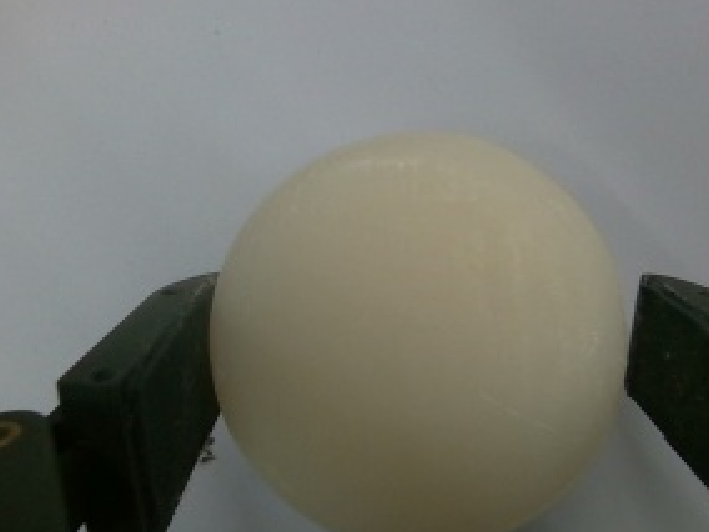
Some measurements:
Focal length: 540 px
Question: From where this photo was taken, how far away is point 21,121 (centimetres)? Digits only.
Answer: 12.6

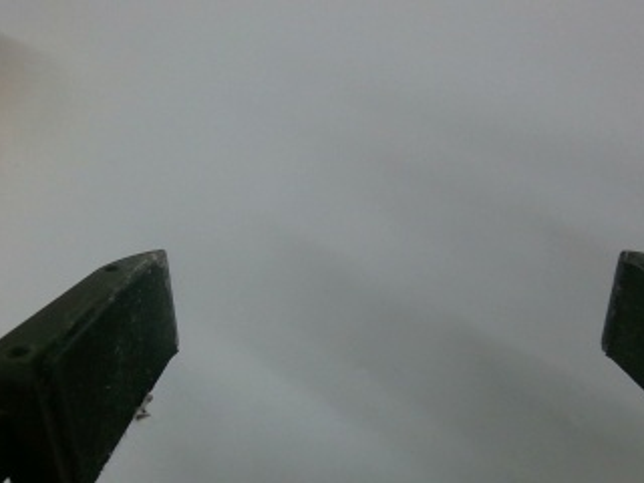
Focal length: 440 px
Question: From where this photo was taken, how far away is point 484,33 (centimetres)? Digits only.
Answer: 17.5

